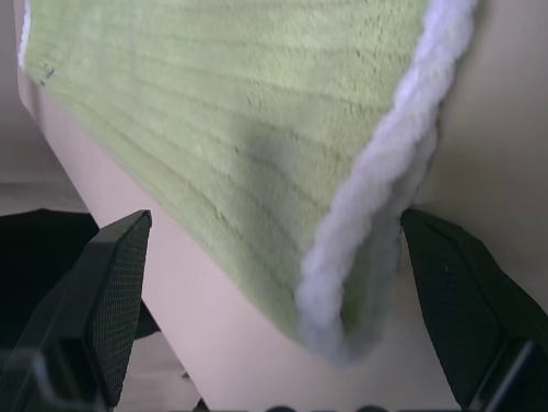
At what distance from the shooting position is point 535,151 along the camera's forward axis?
0.11m

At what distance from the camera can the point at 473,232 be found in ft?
0.40

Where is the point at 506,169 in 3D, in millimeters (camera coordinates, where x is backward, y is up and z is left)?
(-112, 9, -58)

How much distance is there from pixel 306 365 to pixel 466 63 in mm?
125

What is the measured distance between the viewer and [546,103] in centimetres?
10.4

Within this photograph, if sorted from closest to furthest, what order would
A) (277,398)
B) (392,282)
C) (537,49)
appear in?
1. (537,49)
2. (392,282)
3. (277,398)

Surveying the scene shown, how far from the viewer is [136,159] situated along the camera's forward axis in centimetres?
27.5

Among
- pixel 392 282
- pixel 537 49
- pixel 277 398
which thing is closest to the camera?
pixel 537 49

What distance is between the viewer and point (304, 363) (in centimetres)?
17.8

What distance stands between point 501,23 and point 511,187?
40mm

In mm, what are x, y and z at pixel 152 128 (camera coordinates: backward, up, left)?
(-252, 46, 73)

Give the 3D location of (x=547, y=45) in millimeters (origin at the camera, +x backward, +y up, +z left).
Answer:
(-102, 37, -62)

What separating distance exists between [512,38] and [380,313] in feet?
0.29

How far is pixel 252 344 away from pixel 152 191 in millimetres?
114

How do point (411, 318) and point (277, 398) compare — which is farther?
point (277, 398)

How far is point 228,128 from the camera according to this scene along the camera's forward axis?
192mm

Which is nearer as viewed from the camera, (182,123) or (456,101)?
(456,101)

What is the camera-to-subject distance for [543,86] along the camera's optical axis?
104mm

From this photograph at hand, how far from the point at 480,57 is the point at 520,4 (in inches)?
0.54

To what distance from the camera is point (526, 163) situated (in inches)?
4.27

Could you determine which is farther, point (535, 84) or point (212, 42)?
point (212, 42)

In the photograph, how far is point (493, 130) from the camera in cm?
11.3

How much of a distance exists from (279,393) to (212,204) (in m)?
0.09
